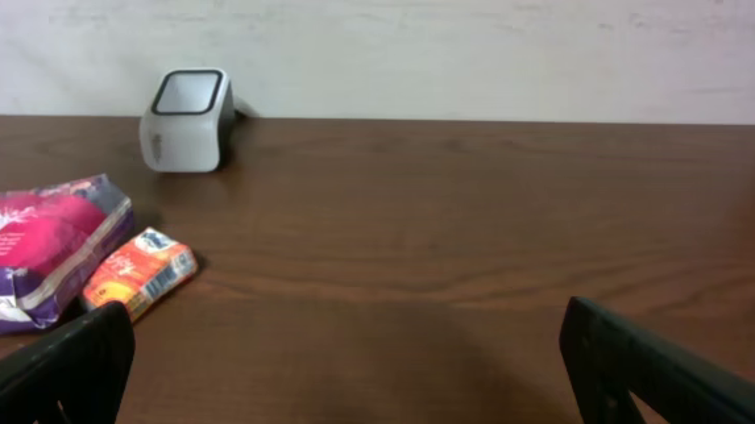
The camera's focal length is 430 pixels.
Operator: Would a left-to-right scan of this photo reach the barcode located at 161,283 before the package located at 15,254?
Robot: no
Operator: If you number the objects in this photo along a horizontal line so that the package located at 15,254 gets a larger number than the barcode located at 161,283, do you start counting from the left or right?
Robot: right
